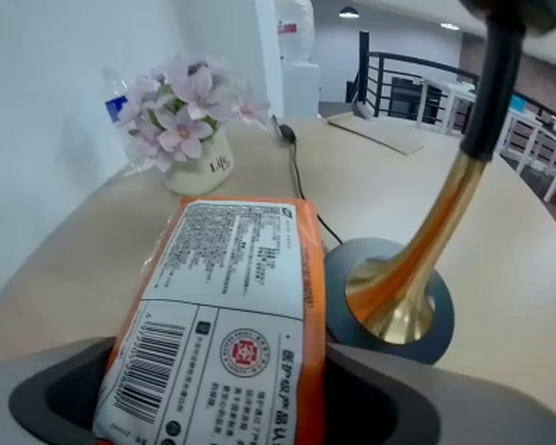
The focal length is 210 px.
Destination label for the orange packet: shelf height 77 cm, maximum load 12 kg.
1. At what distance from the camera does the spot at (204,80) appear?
Depth: 20.2cm.
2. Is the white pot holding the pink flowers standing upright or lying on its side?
The white pot is standing upright.
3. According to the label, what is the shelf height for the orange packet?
The shelf height is 77 cm.
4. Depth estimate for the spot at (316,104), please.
It's 140.2cm away.
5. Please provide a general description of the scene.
A gripper holds an orange and white packet with a printed label above a pale table. On the table are a white pot of pink flowers, a dark cable and an object with a round dark base and a gold stem. A water dispenser, a dark railing and white tables are visible in the background.
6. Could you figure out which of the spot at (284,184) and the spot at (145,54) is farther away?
The spot at (145,54) lies farther out.
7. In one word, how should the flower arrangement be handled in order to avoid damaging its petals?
Gently
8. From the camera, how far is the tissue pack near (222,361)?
It's 6.4cm away.
